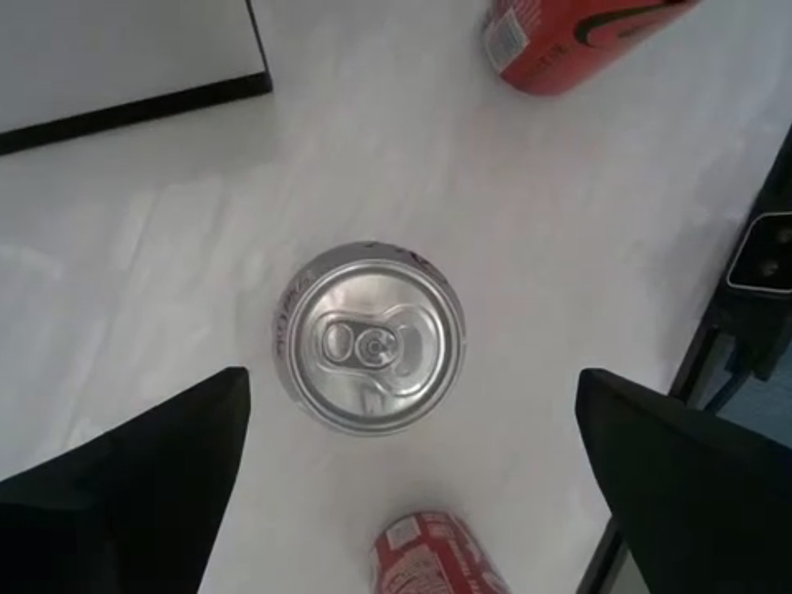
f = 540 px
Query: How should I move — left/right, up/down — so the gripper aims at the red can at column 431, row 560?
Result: Right by 1.1 inches, then down by 5.4 inches
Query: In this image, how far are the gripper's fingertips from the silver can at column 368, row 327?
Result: About 2.1 inches
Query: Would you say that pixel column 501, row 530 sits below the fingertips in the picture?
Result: Yes
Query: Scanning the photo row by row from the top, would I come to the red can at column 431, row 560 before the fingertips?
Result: No
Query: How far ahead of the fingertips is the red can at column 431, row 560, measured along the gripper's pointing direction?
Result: About 3.5 inches
